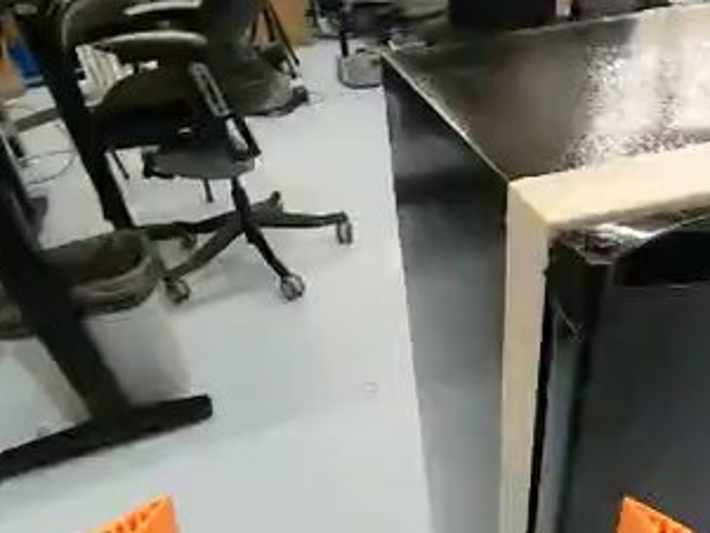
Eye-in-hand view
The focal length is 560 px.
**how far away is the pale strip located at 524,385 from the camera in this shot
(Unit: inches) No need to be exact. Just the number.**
12

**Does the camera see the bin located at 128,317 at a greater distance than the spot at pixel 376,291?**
No

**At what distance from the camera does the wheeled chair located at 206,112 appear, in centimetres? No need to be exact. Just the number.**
133

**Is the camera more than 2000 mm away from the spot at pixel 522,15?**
Yes

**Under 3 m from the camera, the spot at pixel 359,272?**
Yes

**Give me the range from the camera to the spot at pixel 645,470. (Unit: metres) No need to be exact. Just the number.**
0.27

